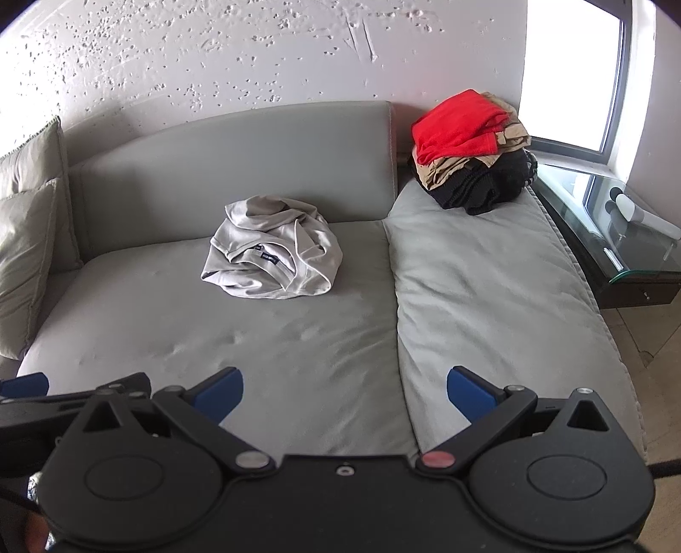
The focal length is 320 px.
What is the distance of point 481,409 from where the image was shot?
0.097 metres

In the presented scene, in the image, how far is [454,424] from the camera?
12.68 inches

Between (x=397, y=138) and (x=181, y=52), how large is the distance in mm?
582

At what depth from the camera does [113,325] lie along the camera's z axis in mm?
470

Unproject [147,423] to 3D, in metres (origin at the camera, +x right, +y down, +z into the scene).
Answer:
(-0.056, 0.036, 0.070)

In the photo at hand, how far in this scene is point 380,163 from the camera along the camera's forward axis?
0.618m

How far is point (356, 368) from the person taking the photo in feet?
1.293

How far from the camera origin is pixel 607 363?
0.296 m

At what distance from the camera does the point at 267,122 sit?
23.03 inches

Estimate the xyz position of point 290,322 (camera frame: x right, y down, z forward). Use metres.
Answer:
(-0.088, 0.041, 0.466)

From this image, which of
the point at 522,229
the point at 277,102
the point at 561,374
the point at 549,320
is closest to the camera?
the point at 561,374

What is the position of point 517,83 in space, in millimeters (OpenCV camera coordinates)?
(416, -523, 575)

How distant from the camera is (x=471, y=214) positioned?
0.509 metres

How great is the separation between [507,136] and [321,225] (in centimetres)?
38.7

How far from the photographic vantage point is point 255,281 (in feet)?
1.678

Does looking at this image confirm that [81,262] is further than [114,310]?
Yes

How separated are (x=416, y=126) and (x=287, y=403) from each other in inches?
22.91

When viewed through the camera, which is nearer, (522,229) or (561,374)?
(561,374)

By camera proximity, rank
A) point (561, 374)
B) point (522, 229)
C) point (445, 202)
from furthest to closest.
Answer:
point (445, 202), point (522, 229), point (561, 374)

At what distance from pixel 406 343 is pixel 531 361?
0.557 ft

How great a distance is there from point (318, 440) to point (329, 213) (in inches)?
18.59

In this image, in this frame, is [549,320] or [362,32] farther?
[362,32]

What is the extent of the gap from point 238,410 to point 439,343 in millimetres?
264
